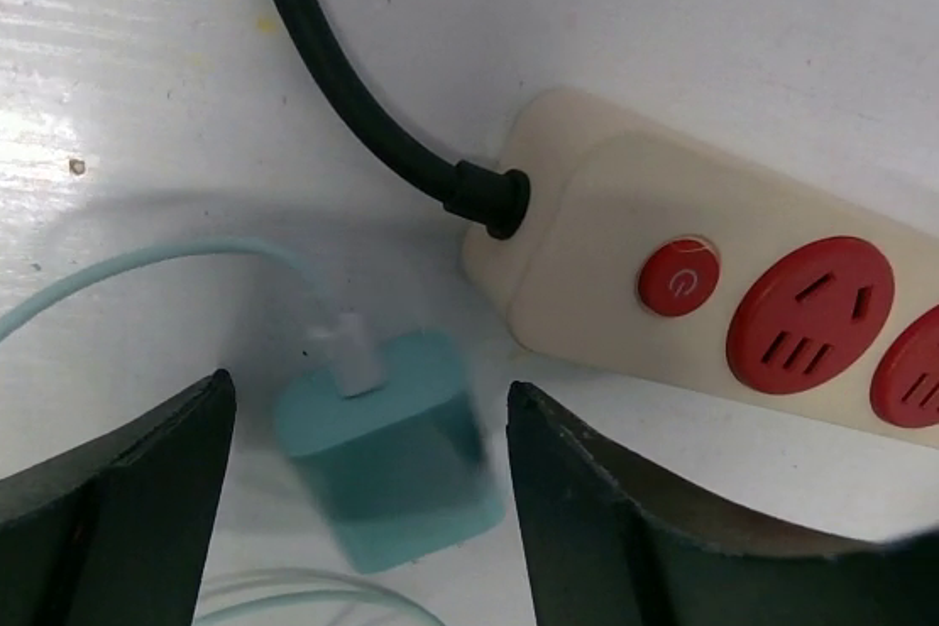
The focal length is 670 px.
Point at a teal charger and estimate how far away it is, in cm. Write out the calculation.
Position in the image: (391, 461)
Edge pixels: (307, 484), (476, 421)
Span in pixels = √((476 - 307)² + (484 - 421)²) = 180 px
Real span ≈ 3.9 cm
Distance = focal length × real span / span in pixels = 670 × 3.9 / 180 = 14.5 cm
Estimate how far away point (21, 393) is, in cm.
14.3
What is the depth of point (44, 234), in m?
0.127
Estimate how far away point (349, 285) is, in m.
0.145
